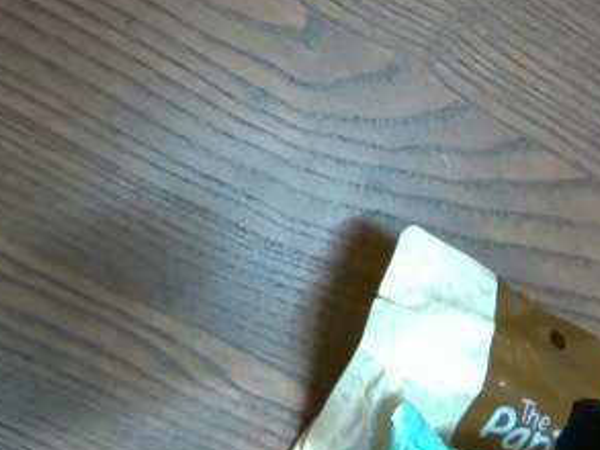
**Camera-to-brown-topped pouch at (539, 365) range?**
9.5 inches.

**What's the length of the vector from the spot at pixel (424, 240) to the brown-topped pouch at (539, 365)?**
2.4 inches.

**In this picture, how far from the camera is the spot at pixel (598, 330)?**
11.3 inches.

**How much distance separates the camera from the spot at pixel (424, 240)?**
9.1 inches.

